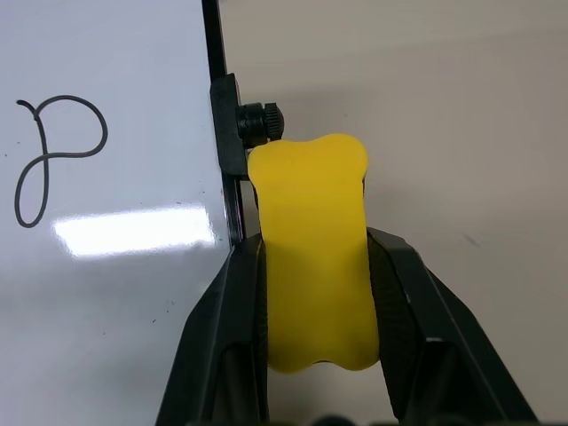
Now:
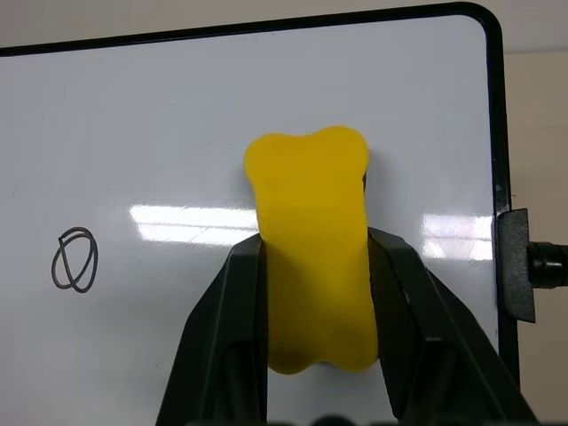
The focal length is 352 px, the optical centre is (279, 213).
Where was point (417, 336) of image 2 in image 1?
on the gripper
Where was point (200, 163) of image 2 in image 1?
out of view
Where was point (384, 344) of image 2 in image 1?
on the gripper
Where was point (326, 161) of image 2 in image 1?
moved
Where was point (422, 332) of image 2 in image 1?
on the gripper
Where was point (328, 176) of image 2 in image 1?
moved
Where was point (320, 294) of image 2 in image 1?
moved
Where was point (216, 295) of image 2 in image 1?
on the gripper
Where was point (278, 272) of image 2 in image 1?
moved
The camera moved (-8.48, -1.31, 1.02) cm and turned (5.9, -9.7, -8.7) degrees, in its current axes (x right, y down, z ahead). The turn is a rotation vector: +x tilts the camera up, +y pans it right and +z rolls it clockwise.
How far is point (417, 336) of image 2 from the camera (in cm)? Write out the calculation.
Same point in image 1: it moves with the camera, so can't triangulate
Depth: about 6.3 cm
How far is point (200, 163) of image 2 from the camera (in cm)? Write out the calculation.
Same point in image 1: out of view, so can't triangulate
Depth: about 12.8 cm
